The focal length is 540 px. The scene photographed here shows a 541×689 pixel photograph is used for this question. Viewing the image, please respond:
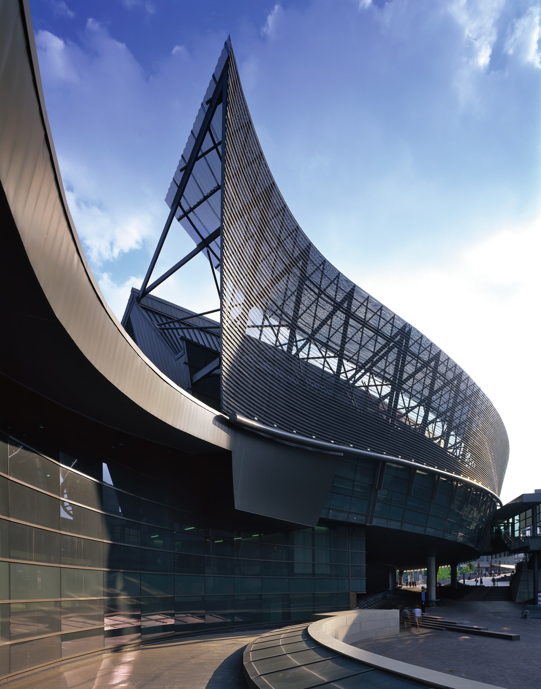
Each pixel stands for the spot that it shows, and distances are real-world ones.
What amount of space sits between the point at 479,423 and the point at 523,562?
1800 cm

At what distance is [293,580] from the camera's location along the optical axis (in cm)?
2562

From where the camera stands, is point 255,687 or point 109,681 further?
point 109,681

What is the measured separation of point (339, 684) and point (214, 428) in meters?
11.0

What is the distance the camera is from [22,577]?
38.9 ft

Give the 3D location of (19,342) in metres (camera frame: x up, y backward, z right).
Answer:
(0.04, -9.86, -4.59)

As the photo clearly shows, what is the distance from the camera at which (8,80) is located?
530 cm

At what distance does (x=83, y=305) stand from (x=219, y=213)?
21206 mm

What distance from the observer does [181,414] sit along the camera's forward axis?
16469mm

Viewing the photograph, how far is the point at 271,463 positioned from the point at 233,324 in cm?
589

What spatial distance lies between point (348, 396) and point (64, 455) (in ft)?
53.5

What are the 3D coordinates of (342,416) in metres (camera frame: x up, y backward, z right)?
(-3.55, -26.70, 3.55)

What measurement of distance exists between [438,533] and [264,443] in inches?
825

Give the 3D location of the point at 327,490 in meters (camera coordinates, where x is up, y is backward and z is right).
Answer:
(-6.92, -25.45, 2.69)

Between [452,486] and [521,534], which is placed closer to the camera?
[452,486]

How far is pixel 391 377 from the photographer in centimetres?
3177

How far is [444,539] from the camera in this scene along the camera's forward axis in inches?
1480

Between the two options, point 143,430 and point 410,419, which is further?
point 410,419

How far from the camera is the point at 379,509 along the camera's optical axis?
1197 inches

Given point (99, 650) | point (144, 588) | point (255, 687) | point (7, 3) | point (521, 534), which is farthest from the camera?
point (521, 534)

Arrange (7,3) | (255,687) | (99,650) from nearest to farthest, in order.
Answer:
(7,3)
(255,687)
(99,650)

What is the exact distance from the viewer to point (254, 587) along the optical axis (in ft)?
77.3

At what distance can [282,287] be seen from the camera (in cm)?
2534
